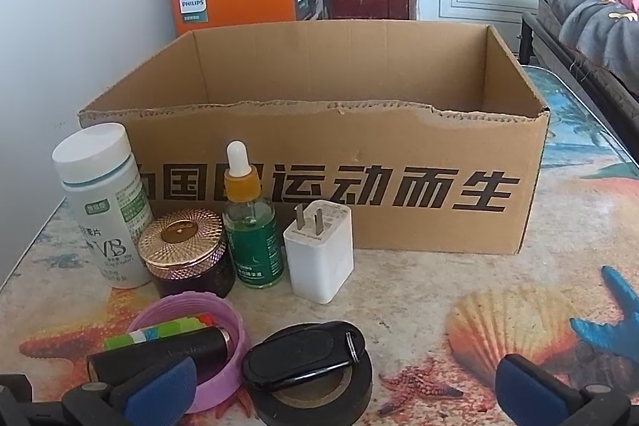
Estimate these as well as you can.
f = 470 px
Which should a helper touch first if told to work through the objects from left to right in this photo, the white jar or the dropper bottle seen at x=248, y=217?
the white jar
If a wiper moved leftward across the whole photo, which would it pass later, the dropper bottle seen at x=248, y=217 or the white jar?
the white jar
